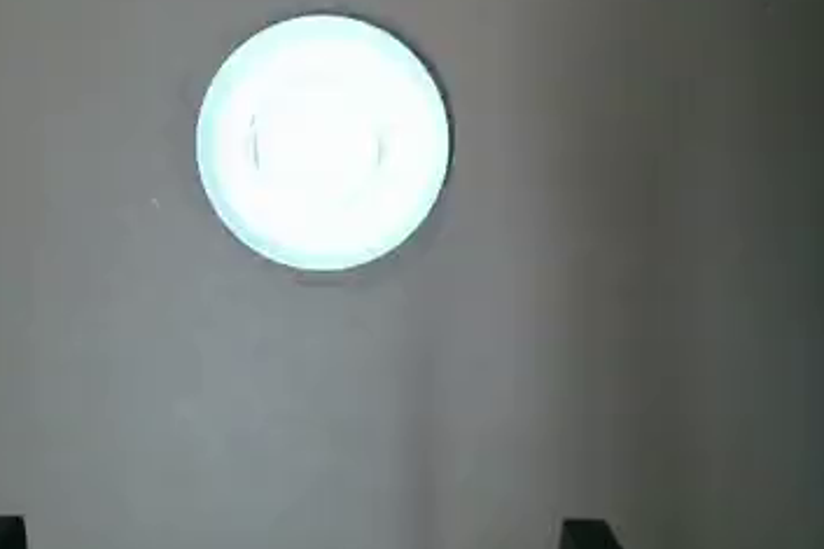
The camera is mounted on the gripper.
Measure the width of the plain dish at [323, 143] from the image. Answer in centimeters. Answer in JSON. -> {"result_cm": 18.8}
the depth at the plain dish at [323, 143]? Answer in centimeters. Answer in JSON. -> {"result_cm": 68.0}
